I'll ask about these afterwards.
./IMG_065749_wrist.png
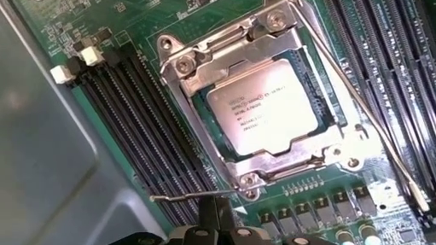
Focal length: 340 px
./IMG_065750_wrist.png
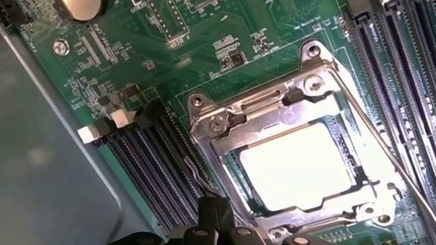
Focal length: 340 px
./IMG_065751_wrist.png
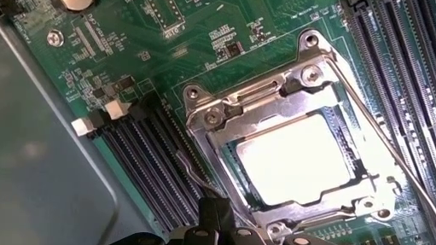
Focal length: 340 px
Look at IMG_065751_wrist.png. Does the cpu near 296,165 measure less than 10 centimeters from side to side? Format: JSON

{"estimate": true}

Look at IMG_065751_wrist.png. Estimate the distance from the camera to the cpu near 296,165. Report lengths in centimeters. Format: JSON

{"estimate_cm": 15.4}

